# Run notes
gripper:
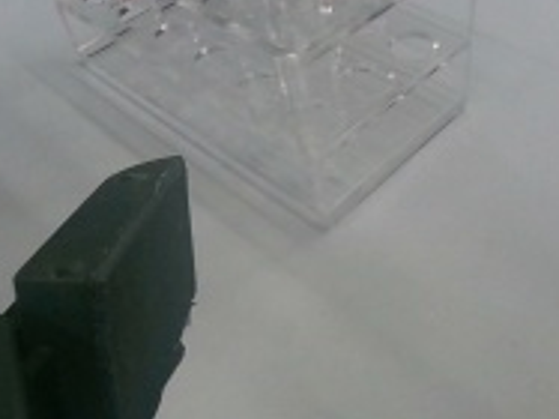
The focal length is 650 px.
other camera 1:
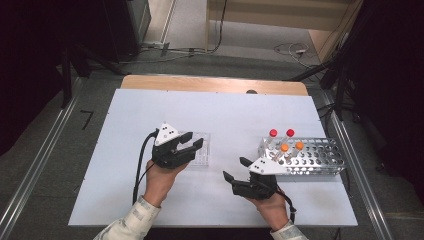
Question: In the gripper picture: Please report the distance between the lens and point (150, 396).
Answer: 85 millimeters

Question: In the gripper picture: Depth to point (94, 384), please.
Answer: 75 millimeters

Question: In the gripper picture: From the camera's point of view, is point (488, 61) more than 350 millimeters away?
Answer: no

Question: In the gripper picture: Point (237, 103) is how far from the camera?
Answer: 230 millimeters

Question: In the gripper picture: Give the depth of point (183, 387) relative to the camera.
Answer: 191 millimeters

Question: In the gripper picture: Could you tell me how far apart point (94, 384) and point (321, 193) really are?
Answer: 149 millimeters

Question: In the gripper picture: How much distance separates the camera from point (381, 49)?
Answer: 229 millimeters

